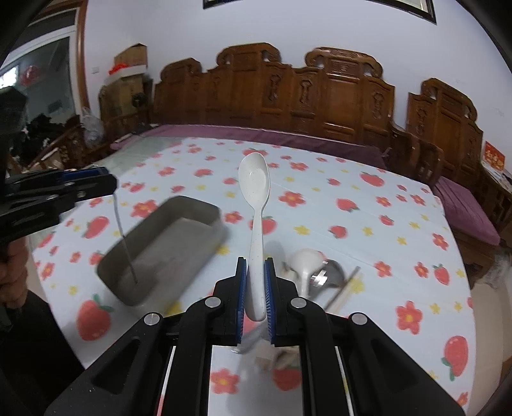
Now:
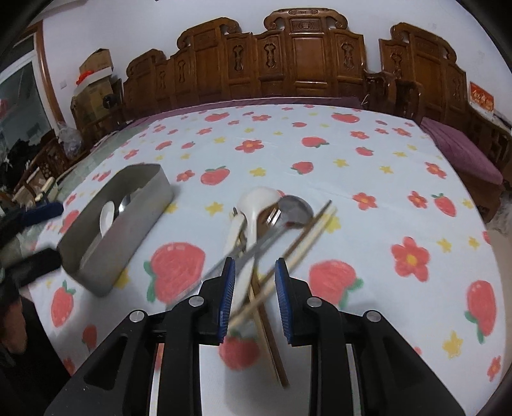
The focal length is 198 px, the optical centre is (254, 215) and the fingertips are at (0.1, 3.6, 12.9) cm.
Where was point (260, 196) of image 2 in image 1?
[310, 259]
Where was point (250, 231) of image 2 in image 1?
[303, 288]
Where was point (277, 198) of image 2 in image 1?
[322, 262]
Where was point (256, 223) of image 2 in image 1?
[307, 282]
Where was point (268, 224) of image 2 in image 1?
[315, 283]
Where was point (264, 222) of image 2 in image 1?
[312, 281]
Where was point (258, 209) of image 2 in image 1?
[309, 270]
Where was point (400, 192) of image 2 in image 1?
[409, 263]
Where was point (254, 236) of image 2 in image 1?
[306, 293]
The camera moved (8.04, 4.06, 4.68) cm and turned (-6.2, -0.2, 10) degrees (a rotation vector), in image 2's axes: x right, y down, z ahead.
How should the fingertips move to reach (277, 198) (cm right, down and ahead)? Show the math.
In image 1: (322, 262)
Lens distortion: too large to triangulate
Depth by eye ≈ 22.2 cm
Right of the camera = (x - centre x) · depth / focal length = (277 - 254) · 22.2 / 198 = 2.6 cm
Down from the camera = (y - centre y) · depth / focal length = (198 - 215) · 22.2 / 198 = -1.9 cm
Offset = (right, down, depth) - fingertips = (2.6, -1.9, 22.2) - (0.1, 3.6, 12.9) = (2.5, -5.5, 9.3) cm
Between the fingers? no
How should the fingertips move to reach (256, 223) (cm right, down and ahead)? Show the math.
In image 1: (307, 282)
Lens distortion: too large to triangulate
Depth by eye ≈ 20.5 cm
Right of the camera = (x - centre x) · depth / focal length = (256 - 254) · 20.5 / 198 = 0.2 cm
Down from the camera = (y - centre y) · depth / focal length = (223 - 215) · 20.5 / 198 = 0.8 cm
Offset = (right, down, depth) - fingertips = (0.2, 0.8, 20.5) - (0.1, 3.6, 12.9) = (0.1, -2.8, 7.6) cm
Between the fingers? no
